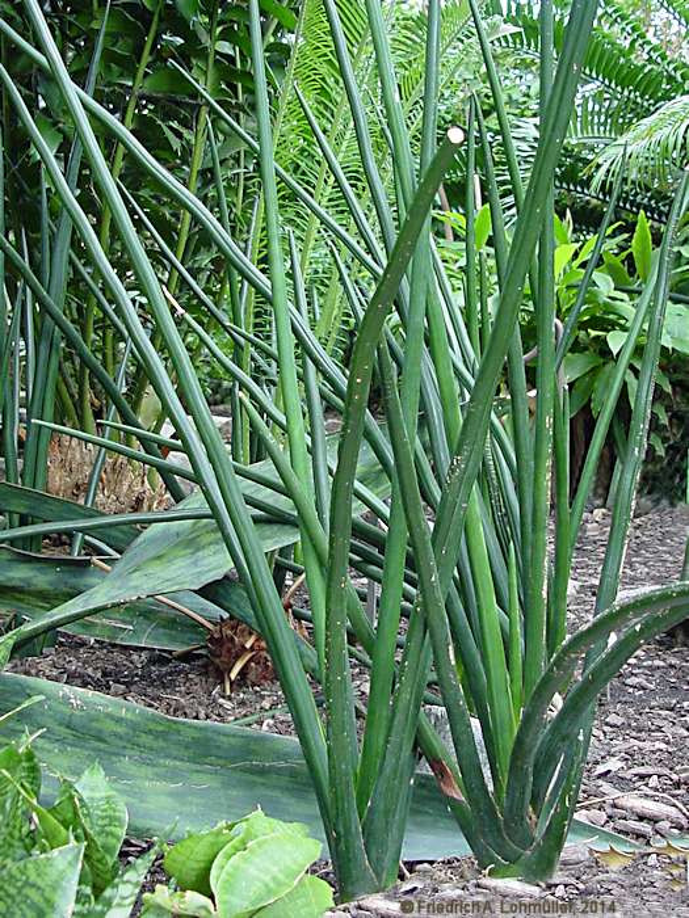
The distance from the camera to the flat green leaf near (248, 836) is 3.9 ft.
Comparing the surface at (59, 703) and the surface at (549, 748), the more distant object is the surface at (59, 703).
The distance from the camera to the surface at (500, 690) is 4.2 ft.
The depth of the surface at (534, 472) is 4.3 ft.
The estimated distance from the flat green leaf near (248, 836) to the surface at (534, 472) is 1.3 ft.
